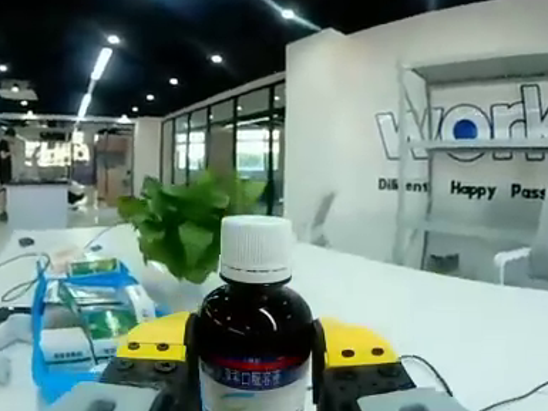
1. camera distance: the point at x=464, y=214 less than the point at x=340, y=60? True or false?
True
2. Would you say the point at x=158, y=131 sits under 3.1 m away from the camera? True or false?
False
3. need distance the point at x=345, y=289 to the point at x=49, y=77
Approximately 5.96 m
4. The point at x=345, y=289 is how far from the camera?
Approximately 0.76 m
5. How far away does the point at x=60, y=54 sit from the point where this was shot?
Approximately 3.30 m
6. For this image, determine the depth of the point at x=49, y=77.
Approximately 4.02 m
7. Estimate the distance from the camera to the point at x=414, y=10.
Approximately 2.21 m
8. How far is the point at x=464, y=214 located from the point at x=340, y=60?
Approximately 1.97 m
